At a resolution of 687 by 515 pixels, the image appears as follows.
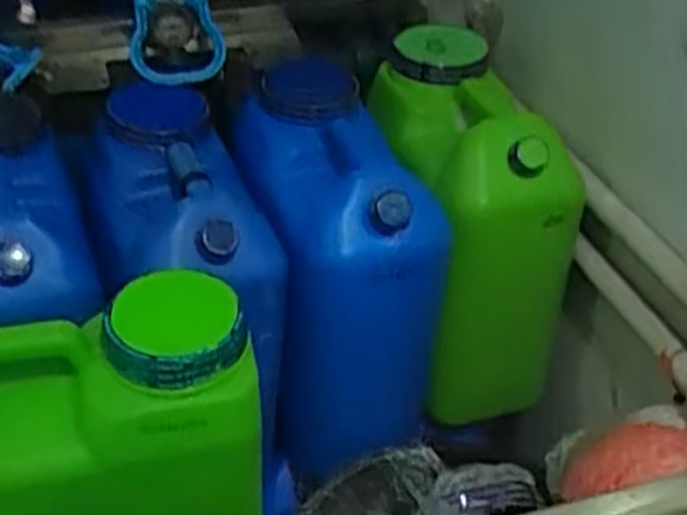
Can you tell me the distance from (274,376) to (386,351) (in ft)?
0.480

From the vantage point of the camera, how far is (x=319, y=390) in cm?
112.3

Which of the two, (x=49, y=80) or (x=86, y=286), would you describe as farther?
(x=49, y=80)

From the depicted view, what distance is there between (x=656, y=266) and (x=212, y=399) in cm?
53.8

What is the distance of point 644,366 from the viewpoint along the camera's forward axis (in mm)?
1138

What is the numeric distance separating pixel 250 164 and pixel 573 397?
521 mm

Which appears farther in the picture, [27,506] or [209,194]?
[209,194]

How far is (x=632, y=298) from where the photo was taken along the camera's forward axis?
1.085m

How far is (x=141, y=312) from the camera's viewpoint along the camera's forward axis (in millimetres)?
822

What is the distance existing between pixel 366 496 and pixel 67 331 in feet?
1.572

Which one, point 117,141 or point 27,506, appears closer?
point 27,506

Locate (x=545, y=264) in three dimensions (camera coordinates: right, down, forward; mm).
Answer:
(253, 9, 1151)

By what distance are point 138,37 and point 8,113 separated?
0.185m

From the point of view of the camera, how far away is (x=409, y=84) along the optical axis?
1166 mm

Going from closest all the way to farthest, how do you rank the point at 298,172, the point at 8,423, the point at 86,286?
the point at 8,423 < the point at 86,286 < the point at 298,172

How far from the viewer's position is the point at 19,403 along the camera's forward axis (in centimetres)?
75.7

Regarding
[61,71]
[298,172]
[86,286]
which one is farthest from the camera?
[61,71]

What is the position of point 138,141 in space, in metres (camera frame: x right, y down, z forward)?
(-0.232, -0.131, 1.038)

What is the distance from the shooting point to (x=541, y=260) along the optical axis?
1.148 metres

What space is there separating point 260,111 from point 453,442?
1.585ft

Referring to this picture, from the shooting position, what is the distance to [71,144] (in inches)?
42.24

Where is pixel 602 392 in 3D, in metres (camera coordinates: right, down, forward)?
(0.335, 0.174, 1.187)

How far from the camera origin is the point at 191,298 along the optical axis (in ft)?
2.697
